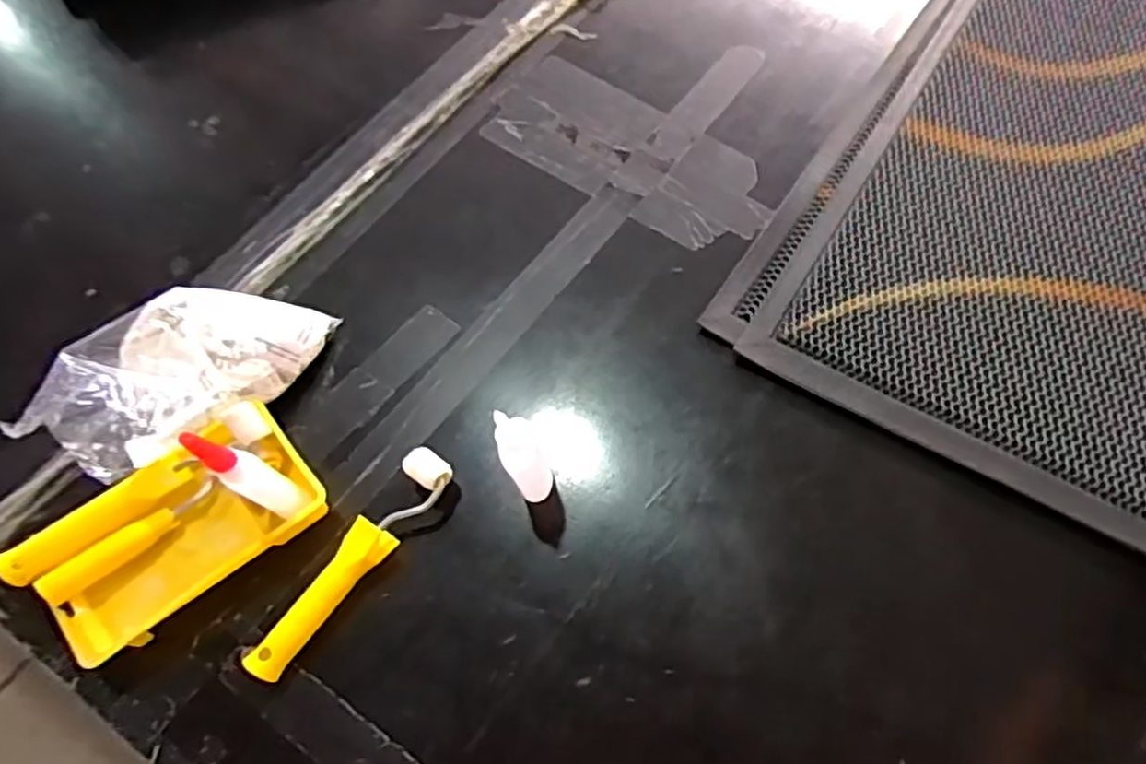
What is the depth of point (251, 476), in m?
0.47
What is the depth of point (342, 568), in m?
0.50
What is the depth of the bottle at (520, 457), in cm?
50.0
